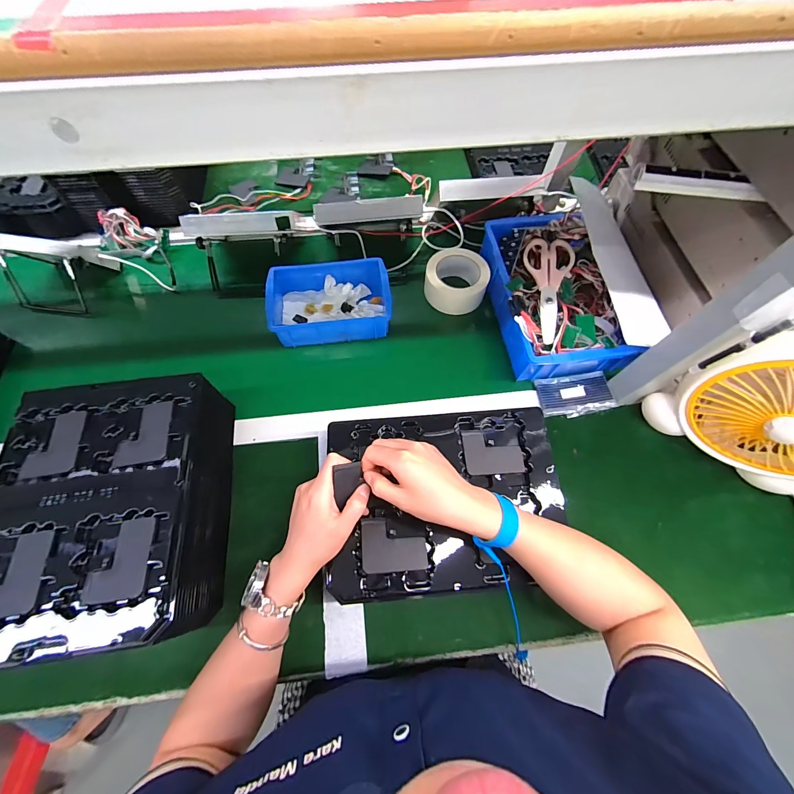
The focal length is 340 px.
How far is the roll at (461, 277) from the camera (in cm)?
62.4
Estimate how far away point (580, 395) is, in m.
0.54
